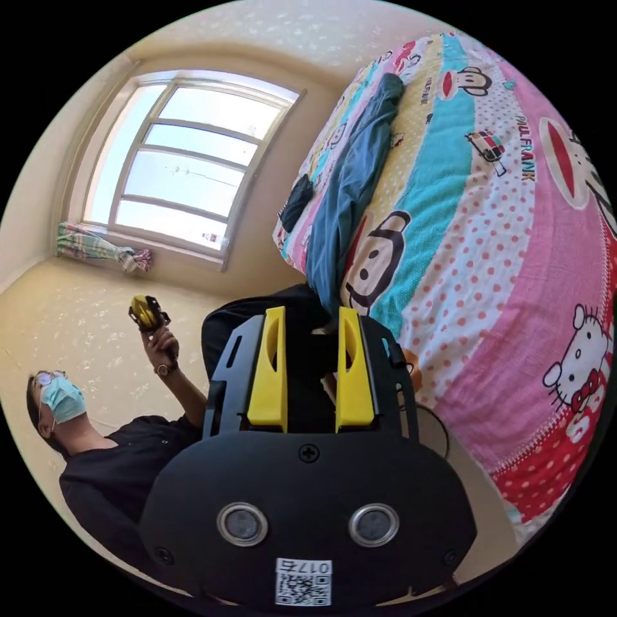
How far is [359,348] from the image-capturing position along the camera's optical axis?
0.281 feet

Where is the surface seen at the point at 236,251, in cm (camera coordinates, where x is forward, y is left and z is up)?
(145.3, 60.1, 55.5)

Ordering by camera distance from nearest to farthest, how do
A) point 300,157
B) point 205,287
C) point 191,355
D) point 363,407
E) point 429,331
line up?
point 363,407 → point 429,331 → point 191,355 → point 300,157 → point 205,287

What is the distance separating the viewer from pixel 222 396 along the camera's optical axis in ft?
0.224

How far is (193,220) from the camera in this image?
1.335 m

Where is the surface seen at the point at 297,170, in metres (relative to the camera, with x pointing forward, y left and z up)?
(1.207, 0.061, 1.195)

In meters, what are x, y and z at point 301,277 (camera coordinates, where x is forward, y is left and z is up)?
(1.783, 0.035, 0.373)

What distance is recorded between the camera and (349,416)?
6.0cm

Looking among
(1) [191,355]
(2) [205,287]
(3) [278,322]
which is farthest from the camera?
(2) [205,287]

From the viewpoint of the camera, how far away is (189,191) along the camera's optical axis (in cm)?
120.4

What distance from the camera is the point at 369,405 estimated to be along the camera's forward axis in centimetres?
6.3

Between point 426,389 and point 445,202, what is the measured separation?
0.781 ft

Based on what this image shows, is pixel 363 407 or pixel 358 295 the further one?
pixel 358 295

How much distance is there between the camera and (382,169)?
0.282 m

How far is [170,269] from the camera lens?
52.06 inches

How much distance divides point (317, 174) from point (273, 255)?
0.967m

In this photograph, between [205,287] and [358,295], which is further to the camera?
[205,287]

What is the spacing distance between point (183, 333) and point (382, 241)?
114.9 cm

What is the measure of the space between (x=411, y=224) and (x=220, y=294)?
1683 millimetres

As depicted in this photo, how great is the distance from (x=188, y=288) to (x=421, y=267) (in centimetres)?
176.8

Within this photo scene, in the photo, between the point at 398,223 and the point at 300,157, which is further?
the point at 300,157

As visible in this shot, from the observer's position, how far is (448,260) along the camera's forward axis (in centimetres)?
16.1

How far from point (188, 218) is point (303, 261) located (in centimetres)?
150.6
